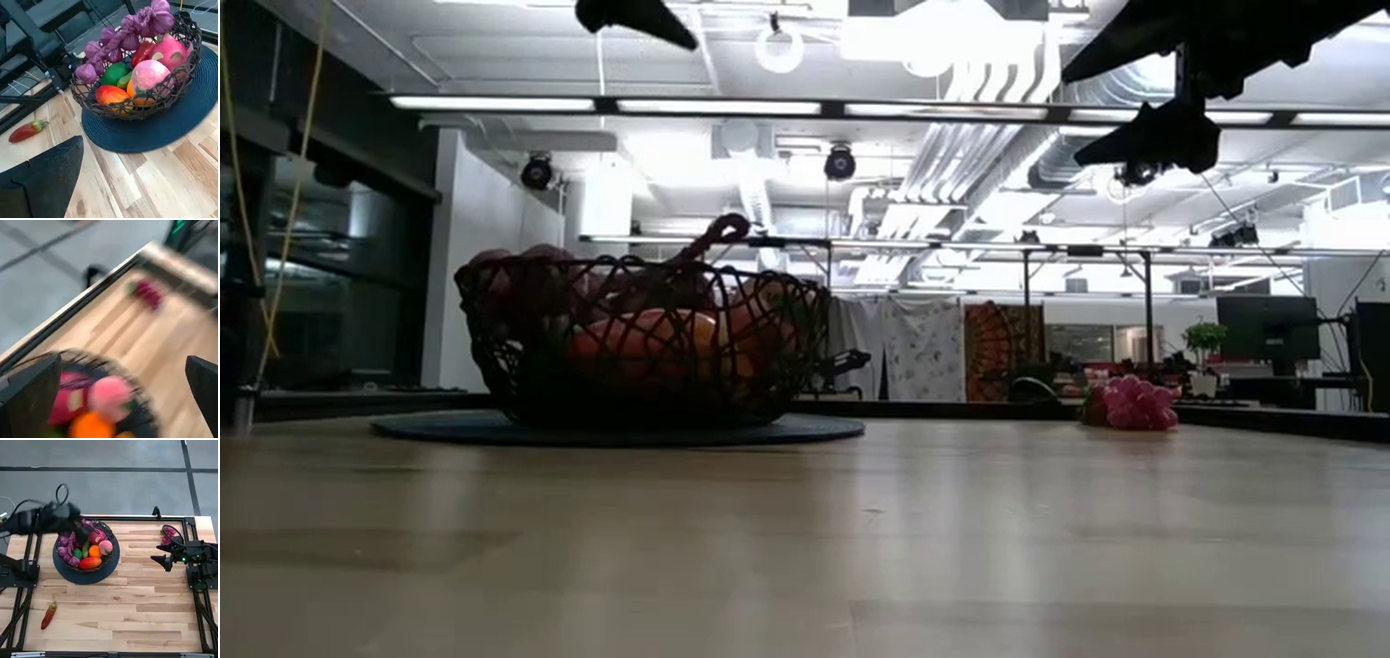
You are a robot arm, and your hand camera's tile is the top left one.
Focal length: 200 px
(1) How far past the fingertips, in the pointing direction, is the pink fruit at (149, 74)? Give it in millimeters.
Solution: 240
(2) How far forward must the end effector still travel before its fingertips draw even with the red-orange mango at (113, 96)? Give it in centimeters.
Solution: 30.3
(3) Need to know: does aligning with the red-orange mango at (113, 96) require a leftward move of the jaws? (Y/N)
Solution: Y.
